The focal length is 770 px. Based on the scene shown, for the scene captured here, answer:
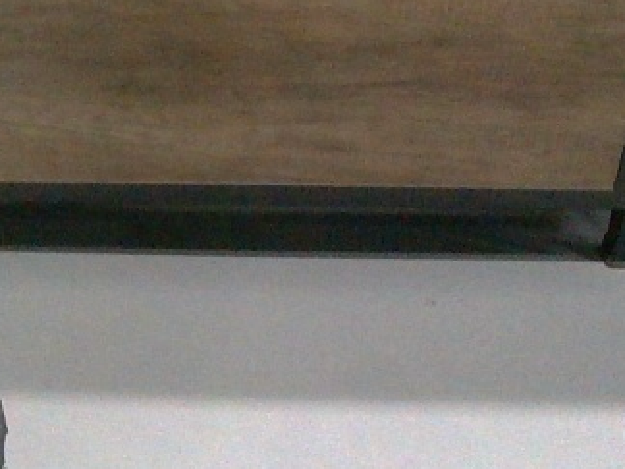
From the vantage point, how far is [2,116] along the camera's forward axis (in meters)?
0.96

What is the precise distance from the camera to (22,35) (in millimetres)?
911

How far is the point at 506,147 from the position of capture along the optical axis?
101.5 centimetres

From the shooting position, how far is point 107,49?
925 millimetres

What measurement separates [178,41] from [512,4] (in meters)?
0.40

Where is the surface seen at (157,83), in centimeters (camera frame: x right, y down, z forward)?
(-19.4, -18.8, 94.9)

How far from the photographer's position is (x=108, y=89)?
95.1 centimetres

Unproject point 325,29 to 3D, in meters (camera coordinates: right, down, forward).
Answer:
(0.014, -0.244, 0.925)

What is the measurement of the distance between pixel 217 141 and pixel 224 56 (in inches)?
4.46

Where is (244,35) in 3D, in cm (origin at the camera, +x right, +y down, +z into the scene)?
(-8.3, -23.9, 92.4)

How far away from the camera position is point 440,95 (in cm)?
97.4

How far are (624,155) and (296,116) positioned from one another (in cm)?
42.7

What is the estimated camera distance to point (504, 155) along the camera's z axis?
102.0 centimetres

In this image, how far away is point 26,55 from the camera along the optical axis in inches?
36.35

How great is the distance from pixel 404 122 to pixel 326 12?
17.3 centimetres

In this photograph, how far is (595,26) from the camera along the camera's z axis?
94.1 cm
